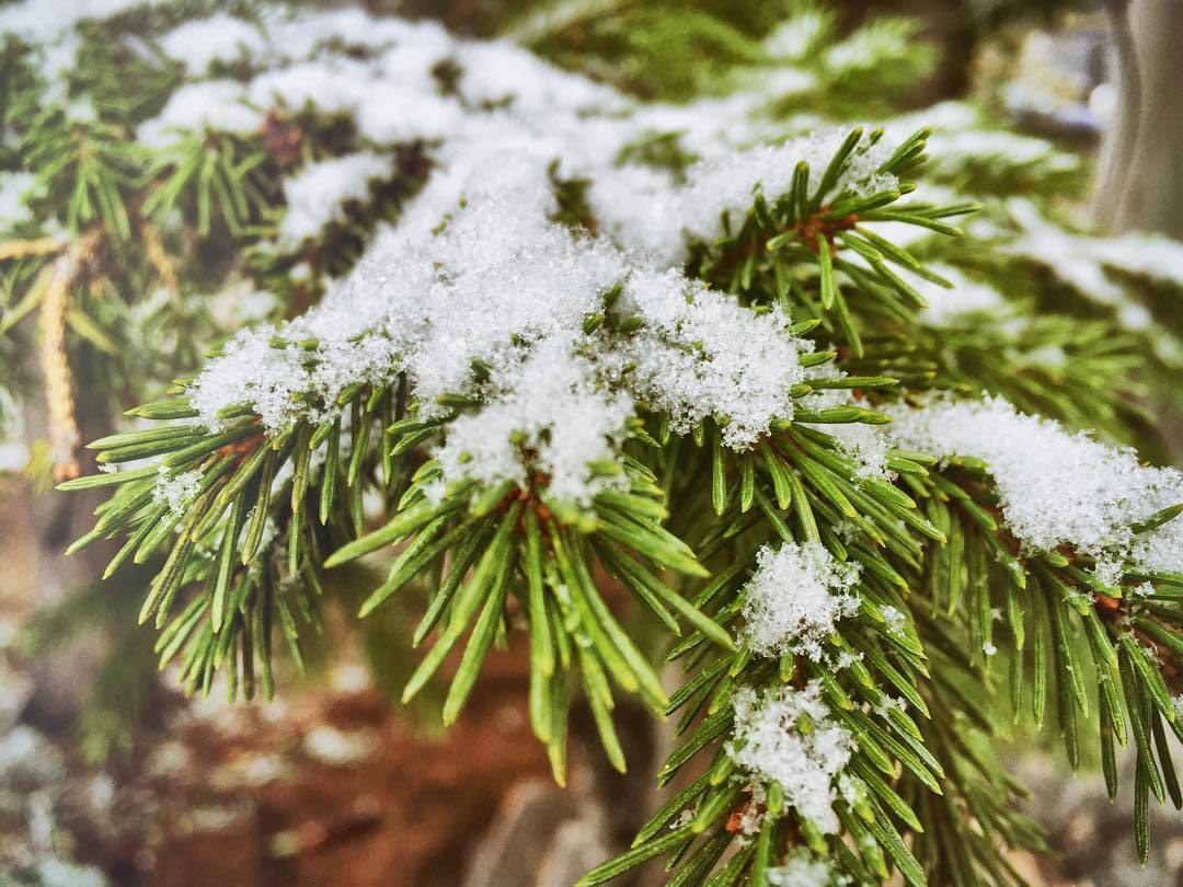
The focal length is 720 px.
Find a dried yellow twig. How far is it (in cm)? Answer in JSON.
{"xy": [58, 356], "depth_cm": 10.6}
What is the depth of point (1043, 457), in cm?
8.3
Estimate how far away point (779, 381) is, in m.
0.08
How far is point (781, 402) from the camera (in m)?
0.08
